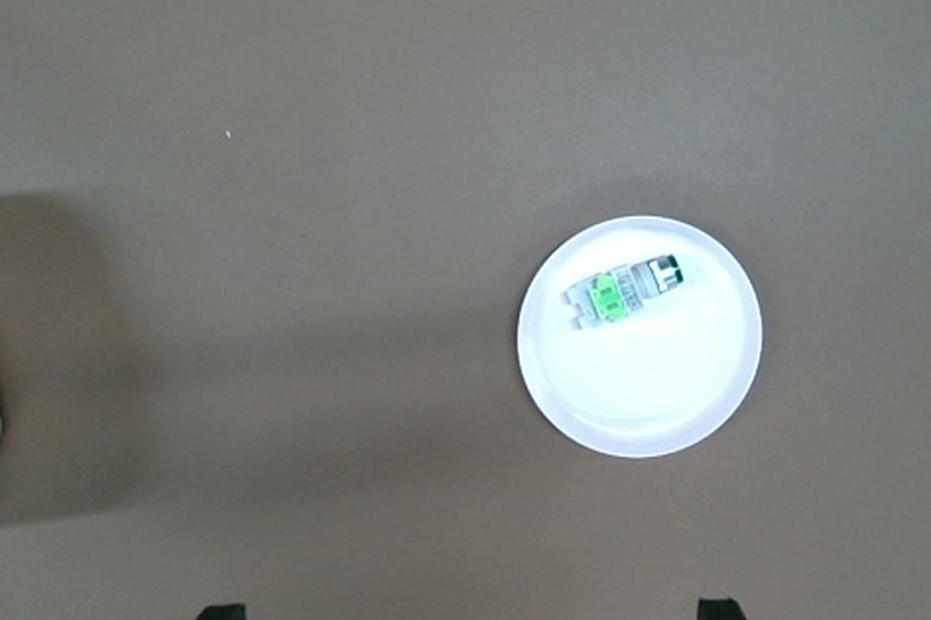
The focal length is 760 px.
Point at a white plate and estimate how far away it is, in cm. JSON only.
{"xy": [644, 384], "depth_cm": 59.7}
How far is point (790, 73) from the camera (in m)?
0.562
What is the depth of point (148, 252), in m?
0.584
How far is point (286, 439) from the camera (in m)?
0.606
